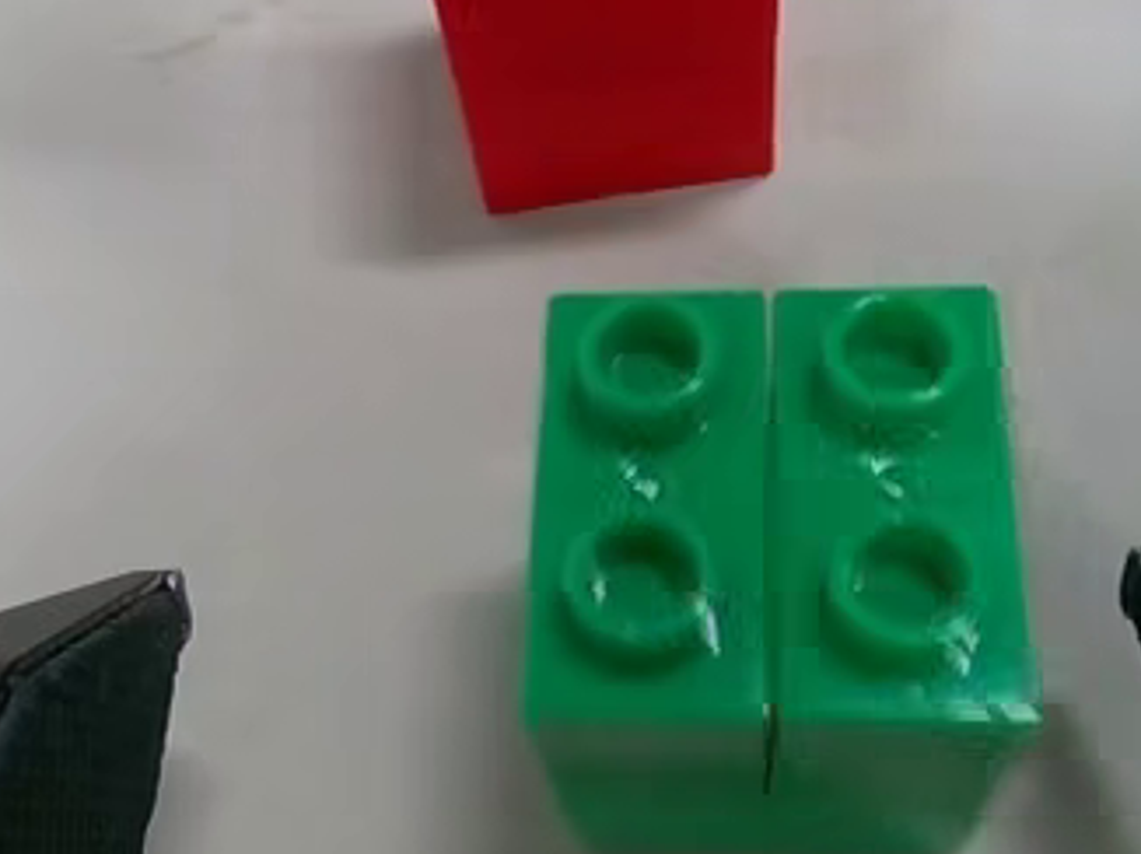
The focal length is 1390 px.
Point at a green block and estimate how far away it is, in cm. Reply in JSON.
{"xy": [645, 589], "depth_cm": 9.0}
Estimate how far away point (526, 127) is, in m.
0.130
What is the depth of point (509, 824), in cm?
11.0
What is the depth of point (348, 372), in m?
0.134
